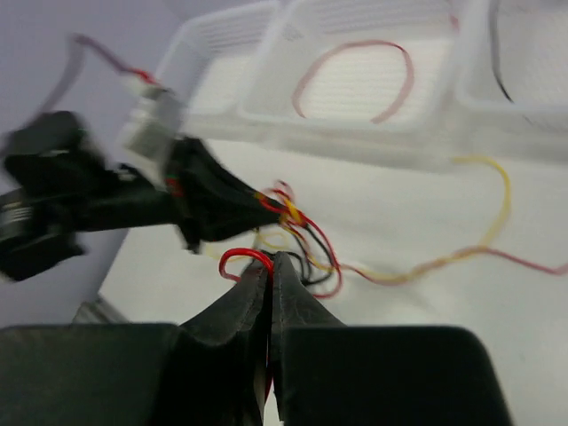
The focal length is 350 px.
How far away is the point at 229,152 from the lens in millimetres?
747

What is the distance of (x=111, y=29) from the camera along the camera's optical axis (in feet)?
2.518

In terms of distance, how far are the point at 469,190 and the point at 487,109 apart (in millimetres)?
112

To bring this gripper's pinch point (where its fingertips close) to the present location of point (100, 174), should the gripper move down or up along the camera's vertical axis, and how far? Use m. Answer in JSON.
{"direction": "up", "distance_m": 0.057}

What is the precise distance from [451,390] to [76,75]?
35.49 inches

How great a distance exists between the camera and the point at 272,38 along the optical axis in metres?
0.634

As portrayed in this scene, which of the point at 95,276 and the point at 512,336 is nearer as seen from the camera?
the point at 512,336

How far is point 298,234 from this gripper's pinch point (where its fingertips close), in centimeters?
40.9

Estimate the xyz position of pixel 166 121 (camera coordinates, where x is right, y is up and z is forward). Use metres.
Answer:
(-0.098, 0.078, 0.287)

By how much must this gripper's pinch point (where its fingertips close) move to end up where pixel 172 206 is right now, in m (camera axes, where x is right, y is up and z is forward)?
(-0.100, 0.028, 0.176)

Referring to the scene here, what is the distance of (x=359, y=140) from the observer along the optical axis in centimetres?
56.8

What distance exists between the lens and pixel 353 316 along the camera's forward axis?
1.537ft

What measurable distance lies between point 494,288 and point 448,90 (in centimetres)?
23.0

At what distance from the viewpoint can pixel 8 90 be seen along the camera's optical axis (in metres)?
0.665

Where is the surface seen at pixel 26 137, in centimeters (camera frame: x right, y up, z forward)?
(-21.6, 6.5, 28.8)

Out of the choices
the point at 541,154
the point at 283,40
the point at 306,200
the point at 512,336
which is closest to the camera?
the point at 512,336

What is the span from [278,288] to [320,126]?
42.6cm

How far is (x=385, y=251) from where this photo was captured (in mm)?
477

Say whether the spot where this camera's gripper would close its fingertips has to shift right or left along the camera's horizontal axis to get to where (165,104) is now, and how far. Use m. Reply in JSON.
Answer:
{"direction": "left", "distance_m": 0.092}

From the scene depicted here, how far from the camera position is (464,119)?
48.2 cm

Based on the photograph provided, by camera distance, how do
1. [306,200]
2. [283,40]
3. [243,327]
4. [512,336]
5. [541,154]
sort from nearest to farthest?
[243,327], [512,336], [541,154], [306,200], [283,40]

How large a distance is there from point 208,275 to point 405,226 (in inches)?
14.30

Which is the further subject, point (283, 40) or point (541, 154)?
point (283, 40)

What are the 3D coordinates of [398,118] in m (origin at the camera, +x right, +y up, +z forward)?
(0.173, 0.150, 0.538)

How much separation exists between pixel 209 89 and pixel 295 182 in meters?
0.427

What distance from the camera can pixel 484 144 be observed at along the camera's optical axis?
45.4 cm

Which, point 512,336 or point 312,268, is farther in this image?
point 312,268
